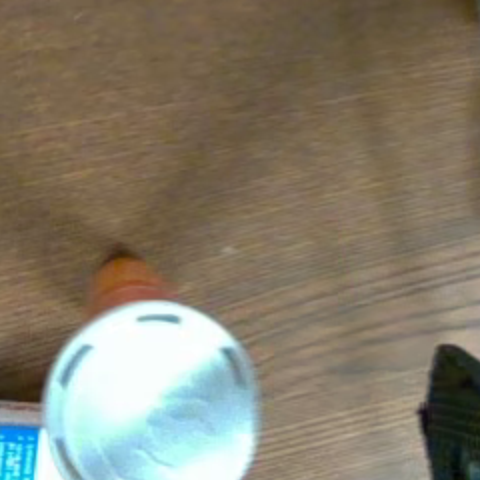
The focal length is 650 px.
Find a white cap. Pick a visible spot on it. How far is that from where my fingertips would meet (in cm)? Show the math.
Where the fingertips would meet: at (205, 385), depth ≈ 9.5 cm
White cap: at (151, 411), depth ≈ 10.2 cm
Ahead = object depth − fingertip depth = 10.2 − 9.5 = 0.7 cm
Right of the fingertips ≈ -0.9 cm
Down from the fingertips ≈ 0.7 cm
Distance = √(ahead² + right² + down²) = √(0.7² + (-0.9)² + 0.7²) = 1.3 cm
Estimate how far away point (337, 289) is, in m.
0.249
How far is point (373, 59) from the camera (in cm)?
25.9
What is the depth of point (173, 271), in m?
0.240
